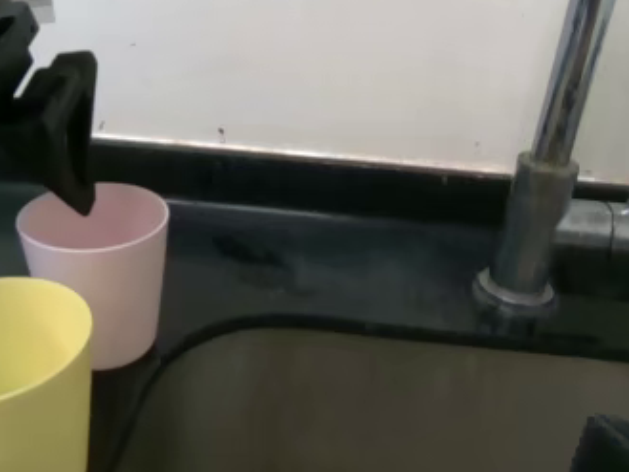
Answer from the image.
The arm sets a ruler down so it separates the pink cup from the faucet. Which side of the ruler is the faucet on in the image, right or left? Right.
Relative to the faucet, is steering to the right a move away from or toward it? Toward.
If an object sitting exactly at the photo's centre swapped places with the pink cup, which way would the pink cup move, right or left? Right.
